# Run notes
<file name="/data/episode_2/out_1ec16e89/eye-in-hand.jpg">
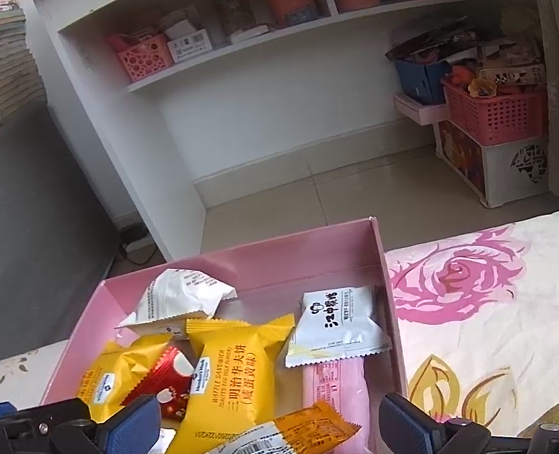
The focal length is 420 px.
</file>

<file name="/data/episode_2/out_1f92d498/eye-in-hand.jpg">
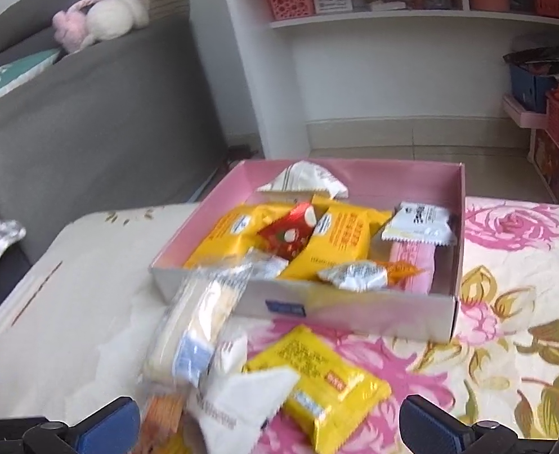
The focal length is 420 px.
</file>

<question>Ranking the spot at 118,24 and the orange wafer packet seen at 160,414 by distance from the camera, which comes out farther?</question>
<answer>The spot at 118,24.</answer>
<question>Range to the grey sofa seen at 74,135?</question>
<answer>27.3 inches.</answer>
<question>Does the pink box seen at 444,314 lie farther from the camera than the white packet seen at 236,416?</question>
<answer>Yes.</answer>
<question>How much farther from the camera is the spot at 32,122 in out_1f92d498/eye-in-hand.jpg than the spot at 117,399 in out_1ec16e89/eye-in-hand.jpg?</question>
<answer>14.0 inches.</answer>
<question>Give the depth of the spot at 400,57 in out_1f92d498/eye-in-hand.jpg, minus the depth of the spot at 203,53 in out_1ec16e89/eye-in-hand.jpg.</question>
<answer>8.9 inches.</answer>
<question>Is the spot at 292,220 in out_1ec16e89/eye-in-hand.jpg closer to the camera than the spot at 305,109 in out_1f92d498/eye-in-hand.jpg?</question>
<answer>Yes.</answer>
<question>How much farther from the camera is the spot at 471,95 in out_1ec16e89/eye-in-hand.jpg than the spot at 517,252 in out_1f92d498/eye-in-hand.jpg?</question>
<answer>15.2 inches.</answer>
